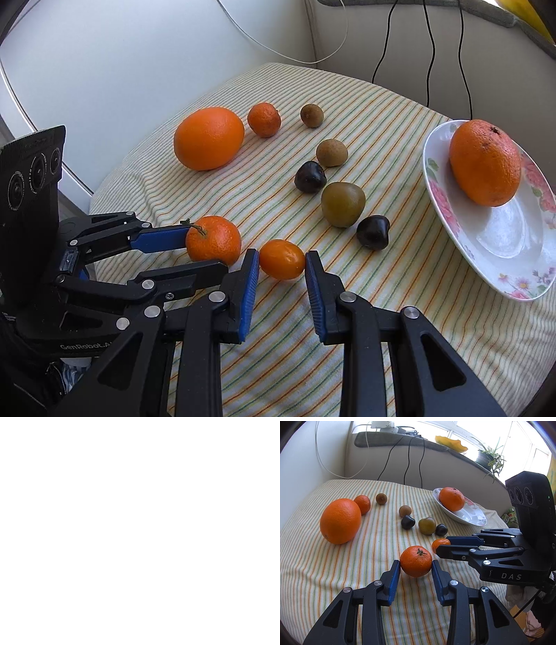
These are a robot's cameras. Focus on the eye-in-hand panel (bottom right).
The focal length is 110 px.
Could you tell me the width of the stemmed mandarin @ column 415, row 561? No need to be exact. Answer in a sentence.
It's about 36 mm across.
